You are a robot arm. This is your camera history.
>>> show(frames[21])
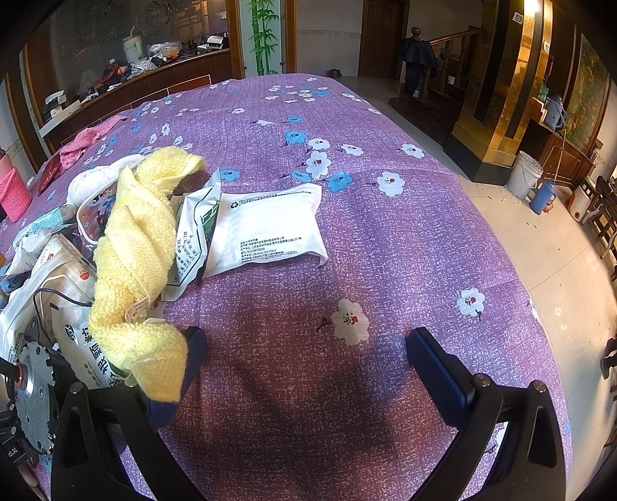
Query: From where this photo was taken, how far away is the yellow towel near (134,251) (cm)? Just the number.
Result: 8.6
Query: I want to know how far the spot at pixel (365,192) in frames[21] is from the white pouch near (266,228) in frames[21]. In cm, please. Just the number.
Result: 7.7
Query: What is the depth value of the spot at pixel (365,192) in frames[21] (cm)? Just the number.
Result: 16.5
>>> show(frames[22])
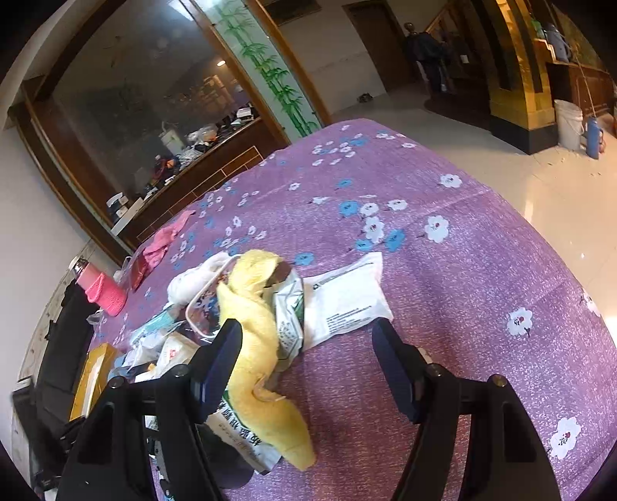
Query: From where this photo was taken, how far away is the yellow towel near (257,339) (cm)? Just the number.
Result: 15.0
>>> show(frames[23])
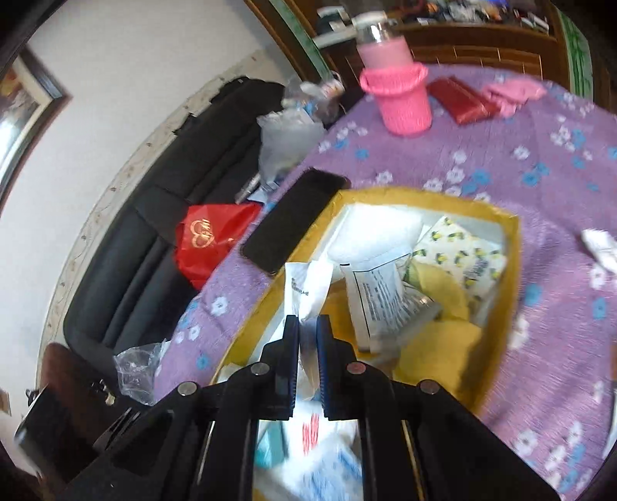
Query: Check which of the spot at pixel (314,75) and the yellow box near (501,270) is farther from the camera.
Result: spot at pixel (314,75)
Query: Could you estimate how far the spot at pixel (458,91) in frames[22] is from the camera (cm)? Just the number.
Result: 175.5
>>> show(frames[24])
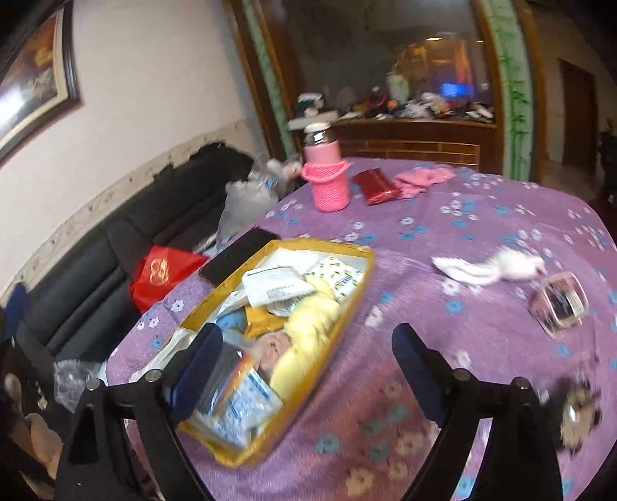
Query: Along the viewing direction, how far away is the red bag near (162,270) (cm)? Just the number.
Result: 86.5
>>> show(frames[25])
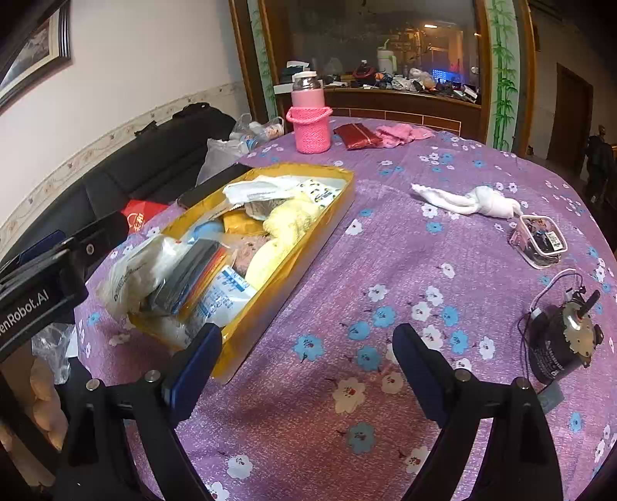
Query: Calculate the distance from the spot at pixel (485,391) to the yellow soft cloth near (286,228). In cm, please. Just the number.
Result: 19.7
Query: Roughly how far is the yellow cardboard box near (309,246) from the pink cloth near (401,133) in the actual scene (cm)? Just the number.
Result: 44.7
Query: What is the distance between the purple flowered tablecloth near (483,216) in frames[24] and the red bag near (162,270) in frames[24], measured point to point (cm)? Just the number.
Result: 108.6
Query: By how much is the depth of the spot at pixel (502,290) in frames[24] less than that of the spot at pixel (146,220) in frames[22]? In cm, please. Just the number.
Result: 95.5
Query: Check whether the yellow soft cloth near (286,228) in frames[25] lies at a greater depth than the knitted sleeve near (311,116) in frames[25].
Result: nope
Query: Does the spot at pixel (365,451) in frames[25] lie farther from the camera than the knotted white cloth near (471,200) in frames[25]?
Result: nope
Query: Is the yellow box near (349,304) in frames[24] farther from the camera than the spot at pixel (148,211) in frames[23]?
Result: nope
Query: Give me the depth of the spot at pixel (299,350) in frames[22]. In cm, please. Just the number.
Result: 17.6
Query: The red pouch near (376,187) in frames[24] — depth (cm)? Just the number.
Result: 50.1
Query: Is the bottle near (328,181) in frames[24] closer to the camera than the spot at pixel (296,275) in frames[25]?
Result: nope
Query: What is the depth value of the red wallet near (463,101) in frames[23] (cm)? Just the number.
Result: 24.6
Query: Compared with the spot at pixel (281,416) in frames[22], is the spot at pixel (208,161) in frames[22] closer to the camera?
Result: nope
